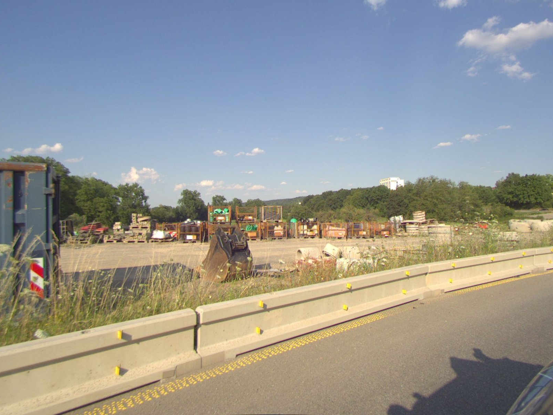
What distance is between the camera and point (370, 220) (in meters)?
21.3

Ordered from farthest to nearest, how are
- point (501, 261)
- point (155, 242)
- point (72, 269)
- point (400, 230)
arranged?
point (400, 230) → point (155, 242) → point (72, 269) → point (501, 261)

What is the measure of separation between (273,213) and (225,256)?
44.2 feet

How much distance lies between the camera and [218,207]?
65.5 feet

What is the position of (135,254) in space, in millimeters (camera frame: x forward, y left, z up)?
(13006, 5370, -1719)

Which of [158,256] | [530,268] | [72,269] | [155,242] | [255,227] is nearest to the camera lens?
[530,268]

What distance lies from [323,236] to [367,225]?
9.95 feet

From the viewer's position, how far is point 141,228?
20006mm

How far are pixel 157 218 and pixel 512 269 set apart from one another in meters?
18.7

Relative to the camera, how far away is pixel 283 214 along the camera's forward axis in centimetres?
2126

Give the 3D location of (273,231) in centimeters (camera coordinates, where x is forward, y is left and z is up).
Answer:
(2013, 17, -136)

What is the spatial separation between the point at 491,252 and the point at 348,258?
3138 millimetres

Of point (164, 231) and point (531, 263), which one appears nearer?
point (531, 263)

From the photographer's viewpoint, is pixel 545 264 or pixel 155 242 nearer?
pixel 545 264

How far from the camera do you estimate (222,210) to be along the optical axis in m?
19.5

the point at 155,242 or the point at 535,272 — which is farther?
the point at 155,242

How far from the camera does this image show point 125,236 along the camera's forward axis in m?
18.7

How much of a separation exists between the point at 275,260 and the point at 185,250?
4983mm

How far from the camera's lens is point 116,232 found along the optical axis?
790 inches

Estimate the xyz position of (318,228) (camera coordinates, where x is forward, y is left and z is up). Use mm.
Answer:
(20711, -2510, -1187)

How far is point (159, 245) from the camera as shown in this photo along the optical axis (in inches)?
652

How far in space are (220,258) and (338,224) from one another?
48.2 ft

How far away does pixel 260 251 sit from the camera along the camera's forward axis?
13.6 m
